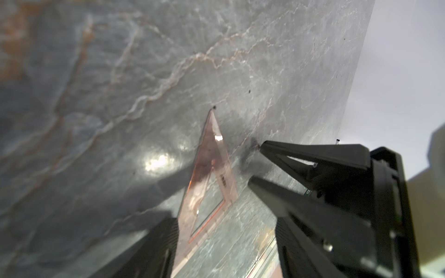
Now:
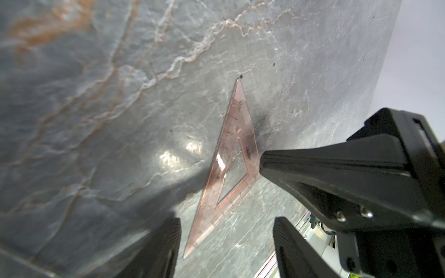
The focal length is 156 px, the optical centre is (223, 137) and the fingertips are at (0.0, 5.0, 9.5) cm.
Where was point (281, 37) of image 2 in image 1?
[256, 65]
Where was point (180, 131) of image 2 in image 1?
[146, 172]
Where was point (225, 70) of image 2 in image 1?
[197, 103]
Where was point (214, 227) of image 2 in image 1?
[187, 260]
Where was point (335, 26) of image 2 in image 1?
[309, 49]
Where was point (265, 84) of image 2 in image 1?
[240, 111]
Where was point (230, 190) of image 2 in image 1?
[204, 219]
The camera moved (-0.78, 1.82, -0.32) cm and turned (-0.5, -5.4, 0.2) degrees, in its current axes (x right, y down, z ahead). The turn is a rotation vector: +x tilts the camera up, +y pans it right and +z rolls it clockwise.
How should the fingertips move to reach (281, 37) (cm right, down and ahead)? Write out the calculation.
Match in image 1: (256, 65)
Lens distortion: small
Corrected for the turn = (256, 65) rotated by (0.5, 5.4, -0.2) degrees = (272, 61)
Shift in y = 61 - 37 = 24 px
Pixels from centre = 61 - 137 = -76 px
Depth = (focal length · move down - pixels from centre · move ahead) / shift = (156 · 1.82 - (-76) · (-0.32)) / 24 = (283.92 - 24.32) / 24 = 259.6 / 24 = 10.8 cm
Right of the camera ≈ 4.0 cm
Down from the camera ≈ -6.5 cm
From the fingertips = (right, down, depth) - fingertips = (4.0, -6.5, 10.8) - (0.0, 5.0, 9.5) = (4.0, -11.5, 1.3) cm
Would closing now pinch that exact spot? no
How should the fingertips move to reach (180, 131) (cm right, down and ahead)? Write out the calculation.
Match in image 1: (146, 172)
Lens distortion: small
Corrected for the turn = (146, 172) rotated by (0.5, 5.4, -0.2) degrees = (164, 169)
Shift in y = 169 - 131 = 38 px
Pixels from centre = 169 - 137 = 32 px
Depth = (focal length · move down - pixels from centre · move ahead) / shift = (156 · 1.82 - 32 · (-0.32)) / 38 = (283.92 - (-10.24)) / 38 = 294.16 / 38 = 7.7 cm
Right of the camera = (x - centre x) · depth / focal length = (180 - 223) · 7.7 / 156 = -2.1 cm
Down from the camera = (y - centre y) · depth / focal length = (131 - 137) · 7.7 / 156 = -0.3 cm
From the fingertips = (right, down, depth) - fingertips = (-2.1, -0.3, 7.7) - (0.0, 5.0, 9.5) = (-2.1, -5.3, -1.8) cm
Would closing now pinch that exact spot? no
